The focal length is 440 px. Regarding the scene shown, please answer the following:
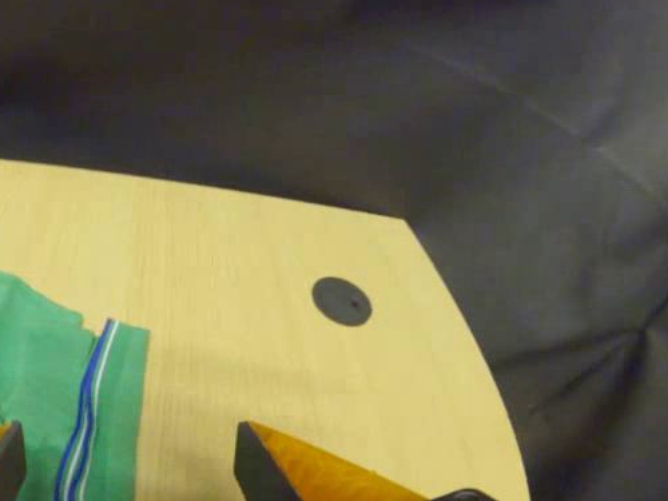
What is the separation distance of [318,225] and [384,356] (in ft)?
0.56

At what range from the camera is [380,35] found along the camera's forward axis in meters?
0.35

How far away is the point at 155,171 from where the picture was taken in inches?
15.37

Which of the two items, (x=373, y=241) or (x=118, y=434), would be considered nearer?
(x=118, y=434)

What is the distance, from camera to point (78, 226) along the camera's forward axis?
0.935 feet

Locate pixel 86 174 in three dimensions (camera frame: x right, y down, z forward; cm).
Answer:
(-22.4, -8.3, 34.1)

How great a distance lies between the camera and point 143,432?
0.620 ft

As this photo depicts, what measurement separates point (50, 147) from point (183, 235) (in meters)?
0.18

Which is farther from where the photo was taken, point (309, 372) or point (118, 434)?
point (309, 372)

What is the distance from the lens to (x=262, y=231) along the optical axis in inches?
15.06

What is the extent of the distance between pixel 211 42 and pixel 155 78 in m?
0.06

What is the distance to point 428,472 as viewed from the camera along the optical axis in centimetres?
25.3

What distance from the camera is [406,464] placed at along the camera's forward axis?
0.25 meters

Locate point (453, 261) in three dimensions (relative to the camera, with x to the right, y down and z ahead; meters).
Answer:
(0.153, 0.015, 0.521)

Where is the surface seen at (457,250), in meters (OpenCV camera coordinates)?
(0.157, 0.001, 0.517)

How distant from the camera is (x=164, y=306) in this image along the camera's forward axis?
26.5 cm

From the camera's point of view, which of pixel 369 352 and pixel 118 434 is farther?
pixel 369 352

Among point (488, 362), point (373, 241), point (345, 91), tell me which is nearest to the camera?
point (345, 91)

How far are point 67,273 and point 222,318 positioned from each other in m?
0.11

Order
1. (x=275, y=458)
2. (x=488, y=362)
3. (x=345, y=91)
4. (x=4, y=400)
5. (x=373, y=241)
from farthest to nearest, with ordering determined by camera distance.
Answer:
(x=488, y=362) → (x=373, y=241) → (x=345, y=91) → (x=4, y=400) → (x=275, y=458)

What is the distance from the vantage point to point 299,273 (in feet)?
1.18

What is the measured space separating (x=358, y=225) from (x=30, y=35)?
0.39 meters

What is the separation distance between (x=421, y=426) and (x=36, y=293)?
0.935ft
